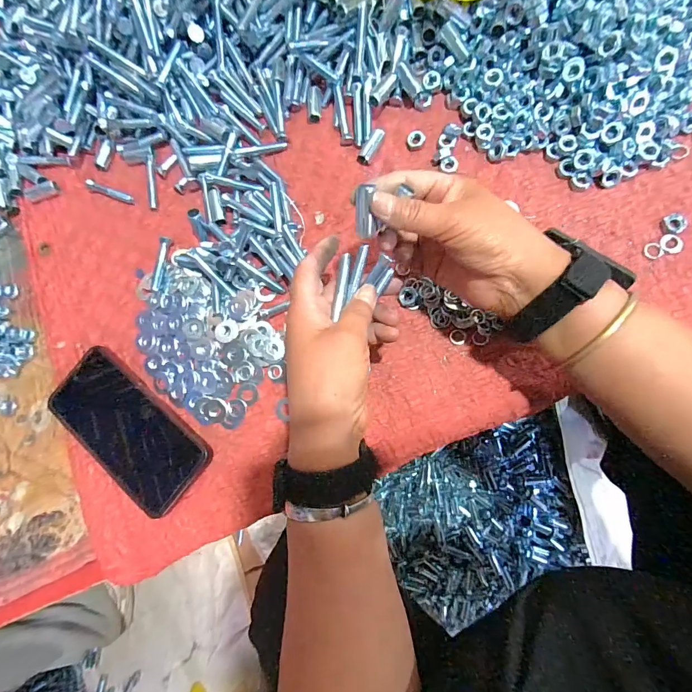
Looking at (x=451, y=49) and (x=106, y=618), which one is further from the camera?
(x=106, y=618)

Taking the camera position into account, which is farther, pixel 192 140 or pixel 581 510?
pixel 581 510

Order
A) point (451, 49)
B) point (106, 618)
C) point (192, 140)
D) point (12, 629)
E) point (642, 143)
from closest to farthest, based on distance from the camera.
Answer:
point (642, 143) → point (451, 49) → point (192, 140) → point (12, 629) → point (106, 618)

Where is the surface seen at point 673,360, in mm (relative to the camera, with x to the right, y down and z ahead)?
(201, 9, 230)

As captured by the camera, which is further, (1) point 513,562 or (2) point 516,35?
(1) point 513,562

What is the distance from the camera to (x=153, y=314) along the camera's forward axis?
1.281 feet

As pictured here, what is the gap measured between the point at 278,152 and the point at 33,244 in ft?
0.95

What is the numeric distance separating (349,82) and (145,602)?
0.98 meters

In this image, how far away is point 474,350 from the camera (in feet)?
1.11

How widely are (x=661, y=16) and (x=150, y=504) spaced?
594 mm

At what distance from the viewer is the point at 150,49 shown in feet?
1.31

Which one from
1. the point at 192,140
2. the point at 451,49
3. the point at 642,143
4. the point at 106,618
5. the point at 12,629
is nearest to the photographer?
the point at 642,143

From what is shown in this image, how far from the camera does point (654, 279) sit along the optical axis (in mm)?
320

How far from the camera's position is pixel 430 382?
0.34 meters

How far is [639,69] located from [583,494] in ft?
1.96

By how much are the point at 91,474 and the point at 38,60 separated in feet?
1.44

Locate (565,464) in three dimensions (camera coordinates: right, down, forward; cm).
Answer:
(37.9, 20.4, 64.6)

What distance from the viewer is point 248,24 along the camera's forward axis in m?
0.41

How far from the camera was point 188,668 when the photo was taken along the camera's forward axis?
752 mm

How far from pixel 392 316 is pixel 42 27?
1.565 feet

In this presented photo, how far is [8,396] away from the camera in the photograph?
0.41 metres

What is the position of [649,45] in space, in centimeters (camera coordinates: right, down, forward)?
(24.7, -24.3, 31.6)

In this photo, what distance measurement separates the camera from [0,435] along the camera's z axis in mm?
403
